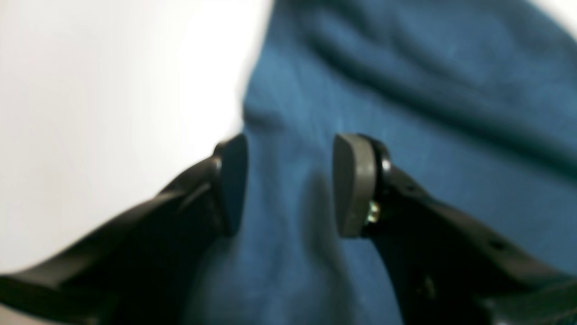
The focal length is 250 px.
(1) Tell me by how much pixel 140,196 is farther from the camera than pixel 98,266.
A: 5 centimeters
B: 3 centimeters
C: 11 centimeters
Solution: C: 11 centimeters
(2) Any idea how far pixel 98,266 is from pixel 140,196?
A: 18 centimeters
B: 26 centimeters
C: 13 centimeters
Solution: C: 13 centimeters
(3) Give me the depth of pixel 59,289.
A: 4 centimeters
B: 3 centimeters
Solution: A: 4 centimeters
